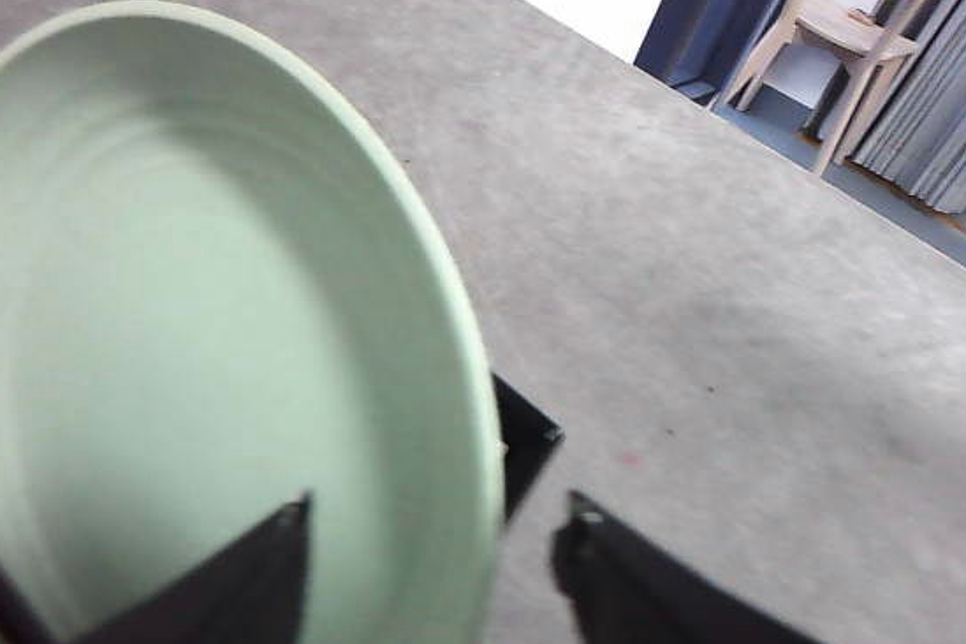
(1) How far forward, along the gripper's axis, is the green plate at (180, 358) from the tips of the jaws (centimetres)? A rough figure will do. Answer in a sentence.
Solution: To be level with the green plate, the gripper must still advance 10 centimeters.
(2) Left or right of the gripper: the green plate? Answer in a sentence.
Solution: In the photo, the green plate is found to the left of the gripper.
